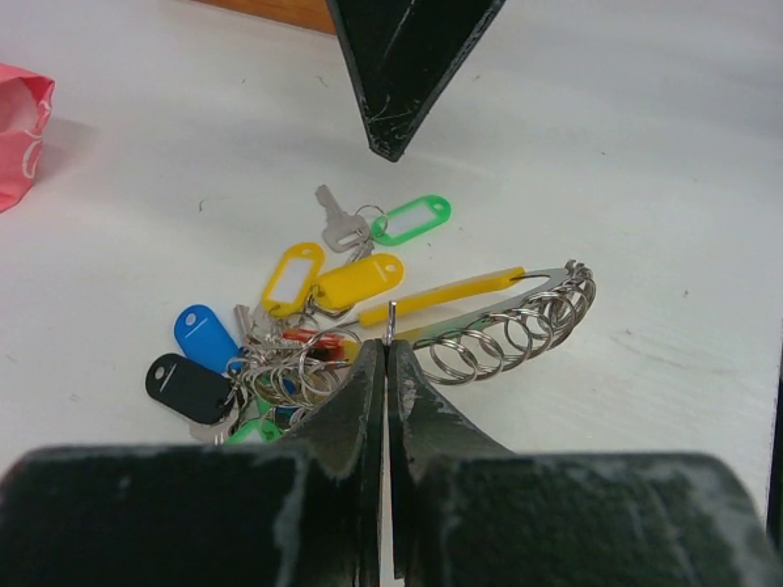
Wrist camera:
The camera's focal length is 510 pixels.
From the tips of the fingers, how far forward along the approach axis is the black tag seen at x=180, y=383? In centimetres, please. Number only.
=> 3.1
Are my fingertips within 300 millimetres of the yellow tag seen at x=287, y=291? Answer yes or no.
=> Yes
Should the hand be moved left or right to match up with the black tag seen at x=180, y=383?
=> left
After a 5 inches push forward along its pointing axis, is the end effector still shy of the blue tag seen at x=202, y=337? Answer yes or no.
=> No
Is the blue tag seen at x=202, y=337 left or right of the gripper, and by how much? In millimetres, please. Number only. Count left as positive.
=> 88
